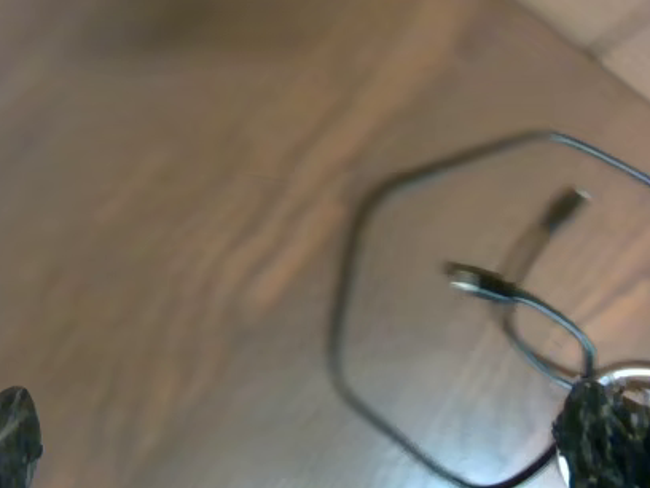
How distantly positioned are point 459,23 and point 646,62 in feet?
0.374

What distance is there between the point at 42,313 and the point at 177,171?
0.432ft

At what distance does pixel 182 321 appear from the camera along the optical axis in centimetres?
33.4

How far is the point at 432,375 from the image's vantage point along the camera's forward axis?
334 mm

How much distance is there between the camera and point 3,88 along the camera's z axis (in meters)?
0.342

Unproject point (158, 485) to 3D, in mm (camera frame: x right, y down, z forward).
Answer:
(-109, 157, 326)

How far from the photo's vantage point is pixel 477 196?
1.125 ft

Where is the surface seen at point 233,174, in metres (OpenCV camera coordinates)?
(-0.061, -0.046, 0.341)

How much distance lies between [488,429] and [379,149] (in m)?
0.193

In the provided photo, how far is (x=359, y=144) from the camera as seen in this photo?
34.4 centimetres

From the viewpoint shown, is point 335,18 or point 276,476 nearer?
point 276,476

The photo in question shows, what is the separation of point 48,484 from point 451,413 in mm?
267

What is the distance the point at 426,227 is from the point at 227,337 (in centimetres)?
14.8

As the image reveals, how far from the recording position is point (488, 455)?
0.331 metres

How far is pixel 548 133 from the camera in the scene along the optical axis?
346mm

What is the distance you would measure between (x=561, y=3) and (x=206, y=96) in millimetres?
233

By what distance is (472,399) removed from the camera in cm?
33.4

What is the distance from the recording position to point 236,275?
0.337 meters

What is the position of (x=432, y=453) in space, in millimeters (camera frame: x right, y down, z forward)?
(68, 133, 331)
